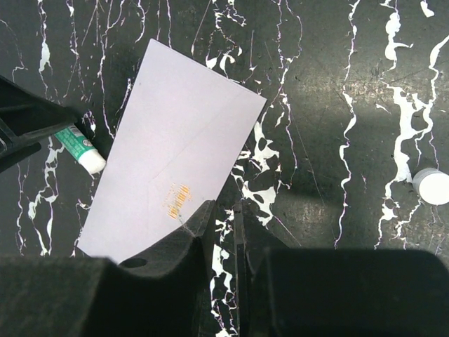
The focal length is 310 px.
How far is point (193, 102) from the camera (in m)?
0.244
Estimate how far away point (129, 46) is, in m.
0.258
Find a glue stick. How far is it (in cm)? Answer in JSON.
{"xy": [80, 147], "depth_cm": 27.2}
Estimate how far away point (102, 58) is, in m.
0.269
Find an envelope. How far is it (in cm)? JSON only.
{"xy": [191, 112], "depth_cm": 24.5}
